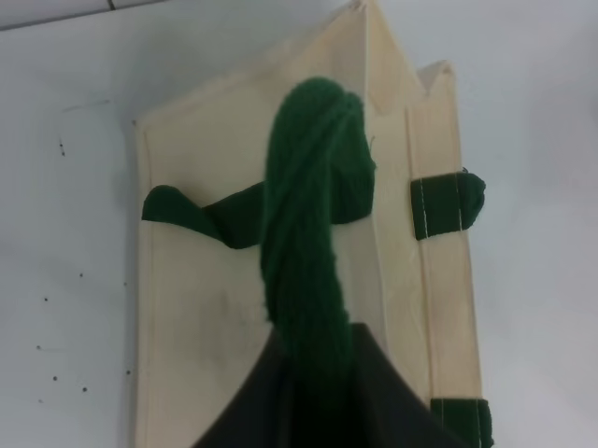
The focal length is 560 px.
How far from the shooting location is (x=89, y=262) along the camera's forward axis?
0.427m

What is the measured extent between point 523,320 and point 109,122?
13.87 inches

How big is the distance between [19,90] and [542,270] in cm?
42.7

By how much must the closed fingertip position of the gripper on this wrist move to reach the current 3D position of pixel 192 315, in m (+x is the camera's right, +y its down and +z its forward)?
(-0.082, 0.032, 0.276)

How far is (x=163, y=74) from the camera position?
0.453 m

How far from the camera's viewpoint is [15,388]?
1.346 feet

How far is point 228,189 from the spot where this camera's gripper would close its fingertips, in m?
0.283

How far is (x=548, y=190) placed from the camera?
1.474 feet

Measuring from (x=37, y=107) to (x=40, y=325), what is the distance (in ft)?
0.544

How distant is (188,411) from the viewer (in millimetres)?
391

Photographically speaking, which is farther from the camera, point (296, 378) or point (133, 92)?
point (133, 92)

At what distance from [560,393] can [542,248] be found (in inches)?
4.29

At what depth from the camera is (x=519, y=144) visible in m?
0.453

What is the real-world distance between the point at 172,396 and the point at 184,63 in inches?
10.06

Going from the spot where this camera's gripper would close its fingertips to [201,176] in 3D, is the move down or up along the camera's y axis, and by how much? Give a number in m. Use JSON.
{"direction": "up", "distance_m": 0.067}

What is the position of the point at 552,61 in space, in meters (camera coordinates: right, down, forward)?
(0.201, -0.136, 0.466)

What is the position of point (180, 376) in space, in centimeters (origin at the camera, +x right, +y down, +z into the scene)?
(-8.7, 10.4, 39.6)

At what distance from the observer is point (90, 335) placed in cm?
42.0

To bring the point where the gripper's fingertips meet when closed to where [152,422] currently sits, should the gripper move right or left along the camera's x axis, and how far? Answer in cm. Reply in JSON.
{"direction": "left", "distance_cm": 11.0}

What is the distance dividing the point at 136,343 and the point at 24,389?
0.084 meters

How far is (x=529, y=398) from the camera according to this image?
42.6 centimetres

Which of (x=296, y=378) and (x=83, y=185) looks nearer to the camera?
(x=296, y=378)

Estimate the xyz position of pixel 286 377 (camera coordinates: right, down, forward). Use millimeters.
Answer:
(-3, 26, 97)

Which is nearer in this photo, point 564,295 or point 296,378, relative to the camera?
point 296,378

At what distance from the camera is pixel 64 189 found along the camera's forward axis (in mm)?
433
